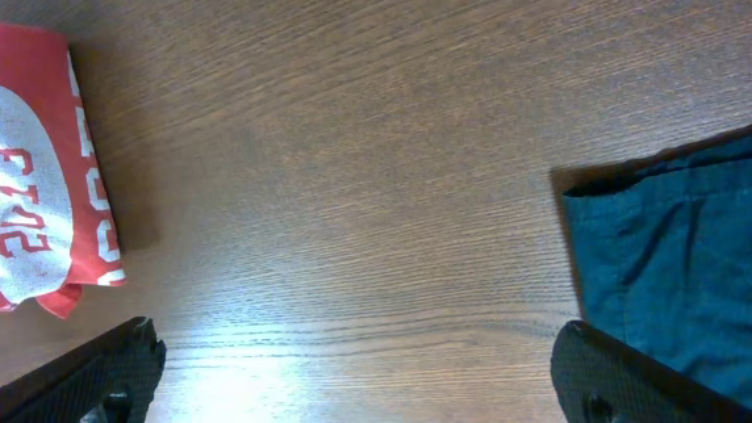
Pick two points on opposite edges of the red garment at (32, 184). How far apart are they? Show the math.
Real size ~ 17.7 cm
Edge pixels: (32, 29), (32, 296)
Apparent size = 296 - 29 = 267 px
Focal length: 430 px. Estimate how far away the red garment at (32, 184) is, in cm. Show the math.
Distance = focal length * real size / apparent size = 430 * 17.7 / 267 = 28.5 cm
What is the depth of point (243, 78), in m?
0.253
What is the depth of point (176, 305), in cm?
33.0
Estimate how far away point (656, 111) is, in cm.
19.4
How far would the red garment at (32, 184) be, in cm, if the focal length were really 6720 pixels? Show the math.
Distance = focal length * real size / apparent size = 6720 * 17.7 / 267 = 445.5 cm
